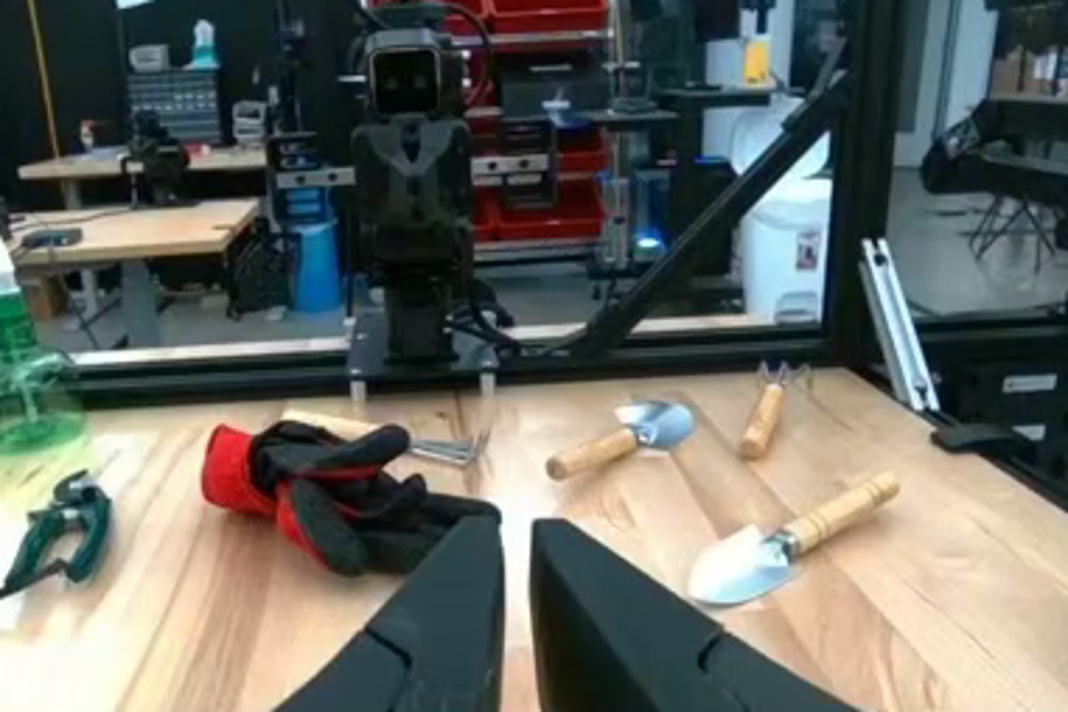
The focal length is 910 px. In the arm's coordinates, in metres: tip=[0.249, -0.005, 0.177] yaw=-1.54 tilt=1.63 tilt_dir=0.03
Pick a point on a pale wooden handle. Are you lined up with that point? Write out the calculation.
Pale wooden handle: at (842, 511)
Going straight down, the gripper lands: below the picture
Error right in the picture ≈ 0.204 m
Error up in the picture ≈ 0.355 m
Picture right, in the arm's axes = (cos(yaw), sin(yaw)) = (cos(-1.54), sin(-1.54)) = (0.031, -1.000)
Picture up, in the arm's axes = (-sin(yaw), cos(yaw)) = (1.000, 0.031)
Move = error right × picture right + error up × picture up = 0.204 × (0.031, -1.000) + 0.355 × (1.000, 0.031) = (0.361, -0.193) m
New position = tip + move = (0.249, -0.005) + (0.361, -0.193) = (0.610, -0.198) m
Length of the move = √(0.361² + (-0.193)²) = 0.409 m
Lined up (within 0.02 m)? 0.409 ≥ 0.02, so no
